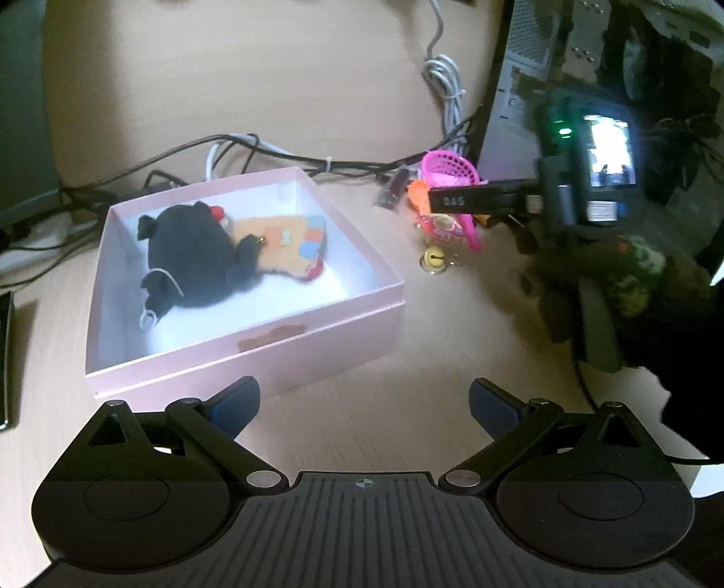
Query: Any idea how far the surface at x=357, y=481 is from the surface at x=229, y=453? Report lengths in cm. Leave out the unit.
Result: 3
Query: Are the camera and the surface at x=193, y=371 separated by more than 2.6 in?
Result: Yes
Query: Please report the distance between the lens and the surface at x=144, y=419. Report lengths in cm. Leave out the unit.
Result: 8
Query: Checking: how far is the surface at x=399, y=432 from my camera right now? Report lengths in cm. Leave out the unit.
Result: 20
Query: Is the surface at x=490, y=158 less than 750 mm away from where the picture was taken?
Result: Yes
